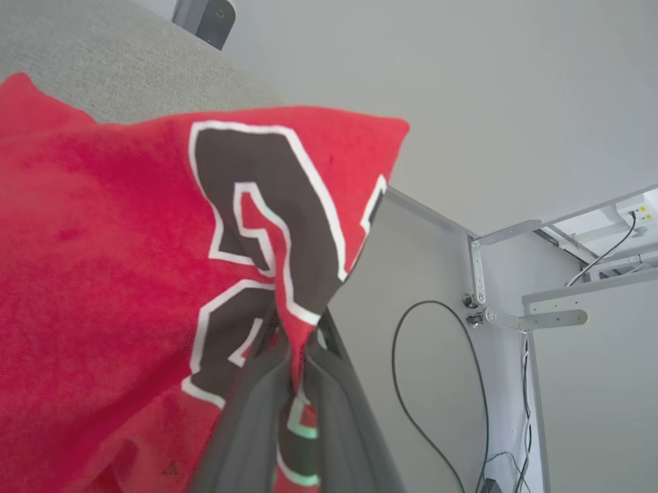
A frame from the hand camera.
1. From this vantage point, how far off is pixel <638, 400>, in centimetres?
78.6 cm
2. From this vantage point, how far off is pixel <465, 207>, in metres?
0.914 m
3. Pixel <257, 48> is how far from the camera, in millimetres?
546 mm
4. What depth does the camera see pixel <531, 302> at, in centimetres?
107.0 cm
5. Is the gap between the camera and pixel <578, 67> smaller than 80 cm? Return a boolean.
true
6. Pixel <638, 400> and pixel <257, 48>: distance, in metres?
1.062 m
